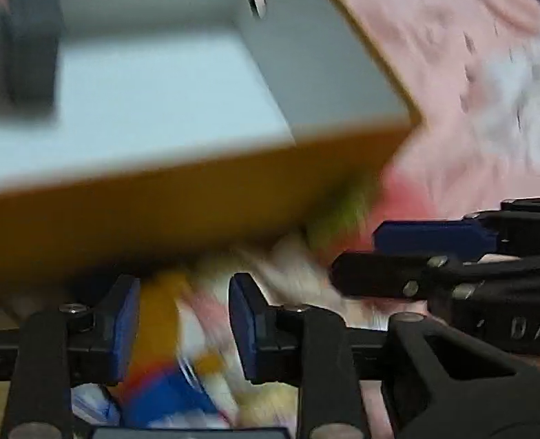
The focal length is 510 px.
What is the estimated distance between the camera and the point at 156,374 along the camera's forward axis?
0.24 m

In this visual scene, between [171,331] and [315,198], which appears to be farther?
[315,198]

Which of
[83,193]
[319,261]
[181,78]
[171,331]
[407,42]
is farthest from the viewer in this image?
[407,42]

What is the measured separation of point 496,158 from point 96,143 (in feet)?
1.00

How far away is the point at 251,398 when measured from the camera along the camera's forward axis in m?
0.26

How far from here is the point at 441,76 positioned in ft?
1.51

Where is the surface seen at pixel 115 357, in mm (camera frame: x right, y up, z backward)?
(-31, -29, -101)

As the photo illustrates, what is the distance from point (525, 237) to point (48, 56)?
28.5 centimetres

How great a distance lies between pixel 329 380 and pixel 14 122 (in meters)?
0.30

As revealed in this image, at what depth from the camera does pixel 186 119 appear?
362 mm

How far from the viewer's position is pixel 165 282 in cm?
27.6

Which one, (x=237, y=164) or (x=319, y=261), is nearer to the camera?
(x=237, y=164)

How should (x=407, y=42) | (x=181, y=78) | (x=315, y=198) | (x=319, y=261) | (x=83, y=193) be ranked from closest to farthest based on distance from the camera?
(x=83, y=193), (x=315, y=198), (x=319, y=261), (x=181, y=78), (x=407, y=42)

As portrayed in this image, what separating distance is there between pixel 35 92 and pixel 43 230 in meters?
0.15

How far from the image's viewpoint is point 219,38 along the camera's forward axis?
0.41 meters

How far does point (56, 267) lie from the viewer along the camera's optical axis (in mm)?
233

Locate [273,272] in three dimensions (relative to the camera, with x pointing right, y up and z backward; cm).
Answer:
(0.3, -3.2, -31.3)

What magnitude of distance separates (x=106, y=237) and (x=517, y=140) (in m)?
0.35

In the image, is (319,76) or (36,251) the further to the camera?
(319,76)

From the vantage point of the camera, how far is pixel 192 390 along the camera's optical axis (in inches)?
9.57

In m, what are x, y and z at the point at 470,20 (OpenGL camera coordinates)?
(0.236, 0.216, -0.522)

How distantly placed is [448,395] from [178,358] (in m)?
0.20

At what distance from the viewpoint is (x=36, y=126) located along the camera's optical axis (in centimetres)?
31.4
